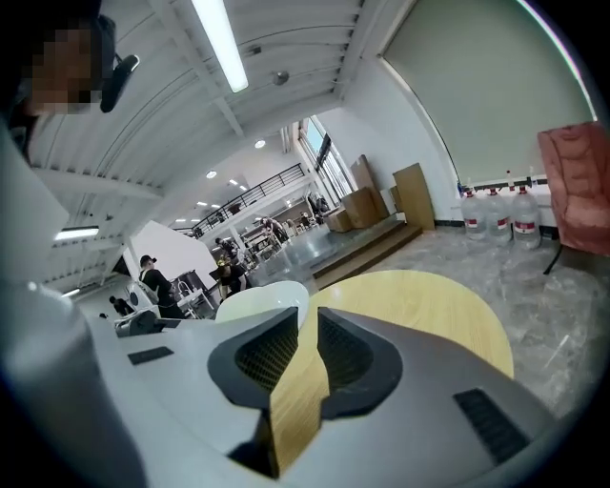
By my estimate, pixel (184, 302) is 204 cm from the camera.
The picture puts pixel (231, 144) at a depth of 198 cm.
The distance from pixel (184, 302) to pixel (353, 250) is 310 cm.
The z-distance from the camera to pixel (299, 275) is 247 cm.
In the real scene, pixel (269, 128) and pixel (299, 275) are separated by 256 cm, point to point.
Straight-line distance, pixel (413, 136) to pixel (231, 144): 270 cm.
